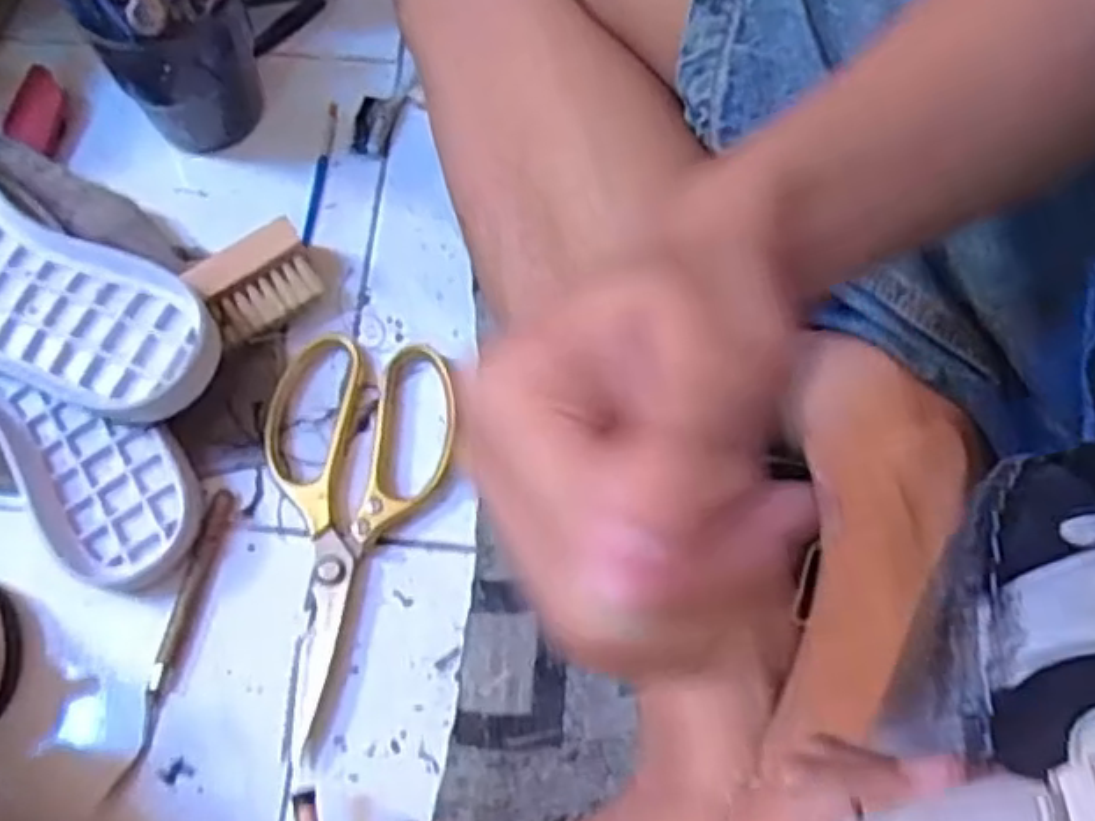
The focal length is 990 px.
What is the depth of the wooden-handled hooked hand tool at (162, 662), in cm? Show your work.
Opposite edges: (228, 491), (122, 788)
True size parallel to the image plane ≈ 15.0 cm
Size in pixels = √((228 − 122)² + (788 − 491)²) = 315 px
Distance from the camera = focal length × true size / size in pixels = 990 × 15.0 / 315 = 47.1 cm
